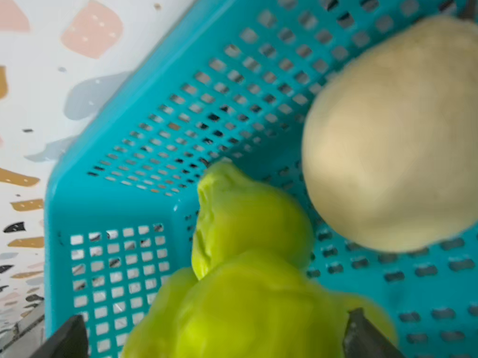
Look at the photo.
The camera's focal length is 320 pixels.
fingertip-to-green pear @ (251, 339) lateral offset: 1.3 cm to the right
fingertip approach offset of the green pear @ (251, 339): 1.6 cm
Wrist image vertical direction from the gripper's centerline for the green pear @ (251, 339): down
